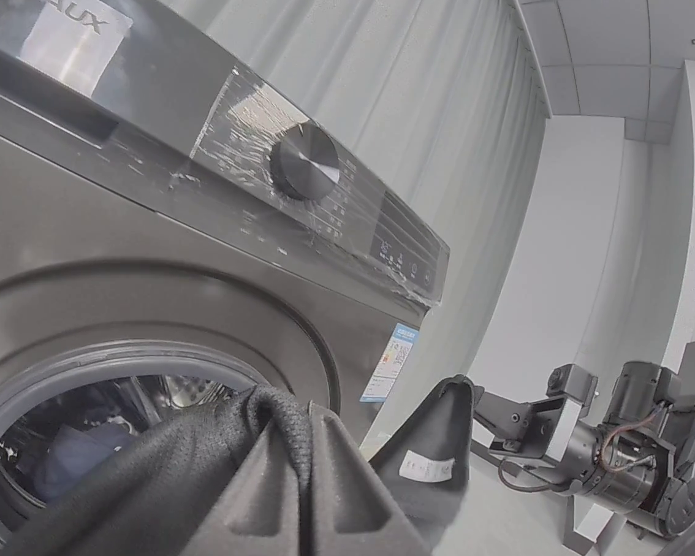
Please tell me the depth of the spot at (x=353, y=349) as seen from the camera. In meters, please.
around 0.352 m
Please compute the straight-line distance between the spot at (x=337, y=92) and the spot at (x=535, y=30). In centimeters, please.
around 214.3 cm
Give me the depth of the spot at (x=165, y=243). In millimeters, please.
around 183 mm
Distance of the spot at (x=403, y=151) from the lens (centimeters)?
around 116.0 cm
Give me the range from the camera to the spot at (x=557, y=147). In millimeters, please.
around 2503 mm
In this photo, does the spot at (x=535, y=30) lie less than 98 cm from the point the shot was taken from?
no
